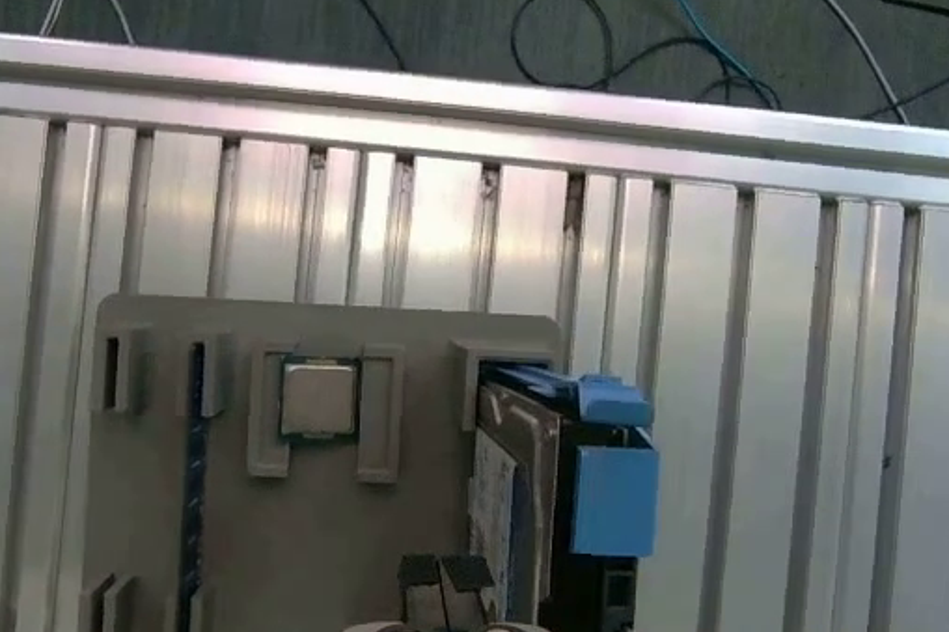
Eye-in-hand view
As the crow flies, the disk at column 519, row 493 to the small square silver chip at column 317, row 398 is 126 mm.
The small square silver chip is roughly 31 mm across.
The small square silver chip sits 319 mm from the camera.
